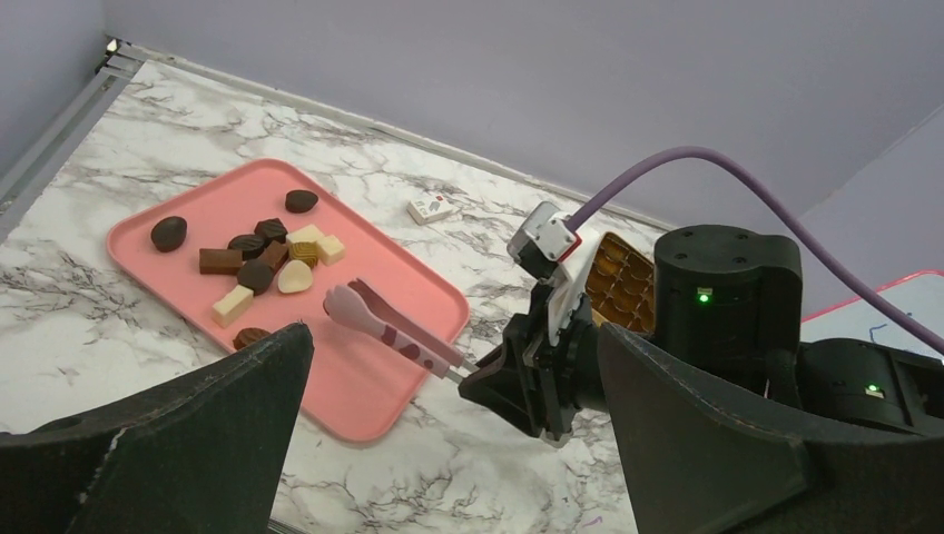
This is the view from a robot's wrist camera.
(1) Should someone behind the camera, looking the same way, grab the chocolate at (168,233) with their right or left hand to avoid reaching across their body?
Solution: Left
(2) If the pink tweezers at (359,308) is to end up where the chocolate at (168,233) is now, must it go left or right in the camera view?
Solution: Left
